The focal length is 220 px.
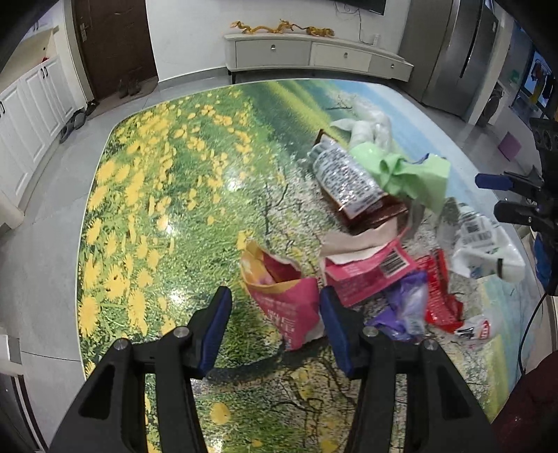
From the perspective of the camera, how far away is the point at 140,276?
14.1 cm

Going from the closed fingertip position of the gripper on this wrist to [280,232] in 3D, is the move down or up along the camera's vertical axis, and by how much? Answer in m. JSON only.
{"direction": "up", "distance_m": 0.036}

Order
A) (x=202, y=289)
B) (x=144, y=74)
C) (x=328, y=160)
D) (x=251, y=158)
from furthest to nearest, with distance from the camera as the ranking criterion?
(x=144, y=74) > (x=251, y=158) > (x=328, y=160) > (x=202, y=289)

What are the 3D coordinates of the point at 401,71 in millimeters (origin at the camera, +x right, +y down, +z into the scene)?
(1282, -1676, 1417)

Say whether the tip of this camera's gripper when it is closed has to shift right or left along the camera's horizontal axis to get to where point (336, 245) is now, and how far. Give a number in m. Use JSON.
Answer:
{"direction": "right", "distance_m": 0.038}

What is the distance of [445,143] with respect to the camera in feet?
0.879

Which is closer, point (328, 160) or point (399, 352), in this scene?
point (399, 352)

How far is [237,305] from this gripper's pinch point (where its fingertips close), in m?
0.028

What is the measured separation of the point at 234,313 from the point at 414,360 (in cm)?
10.9

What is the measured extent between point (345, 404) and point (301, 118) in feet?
0.978

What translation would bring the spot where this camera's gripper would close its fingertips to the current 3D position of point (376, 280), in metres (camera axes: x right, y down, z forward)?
(0.067, -0.004, 0.000)

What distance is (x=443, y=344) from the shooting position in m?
0.119

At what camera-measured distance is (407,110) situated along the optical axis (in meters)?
0.308

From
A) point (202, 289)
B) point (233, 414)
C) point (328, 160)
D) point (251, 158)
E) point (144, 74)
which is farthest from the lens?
point (144, 74)

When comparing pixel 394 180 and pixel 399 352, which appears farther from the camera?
pixel 394 180

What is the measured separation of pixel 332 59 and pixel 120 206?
1.935m

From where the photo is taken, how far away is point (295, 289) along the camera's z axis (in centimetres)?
11.4

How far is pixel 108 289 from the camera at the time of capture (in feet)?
0.434

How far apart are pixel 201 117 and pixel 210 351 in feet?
0.907

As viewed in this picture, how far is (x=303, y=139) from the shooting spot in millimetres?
223

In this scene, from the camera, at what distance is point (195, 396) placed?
0.335 feet

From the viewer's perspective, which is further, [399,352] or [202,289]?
[202,289]

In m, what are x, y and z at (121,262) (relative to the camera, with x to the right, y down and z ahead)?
(-0.129, 0.023, 0.145)

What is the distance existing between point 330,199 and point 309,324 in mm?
95

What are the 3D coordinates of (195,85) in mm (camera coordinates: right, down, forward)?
(-664, -1241, 1364)

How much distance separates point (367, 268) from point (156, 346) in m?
0.119

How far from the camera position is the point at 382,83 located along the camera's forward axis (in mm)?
1609
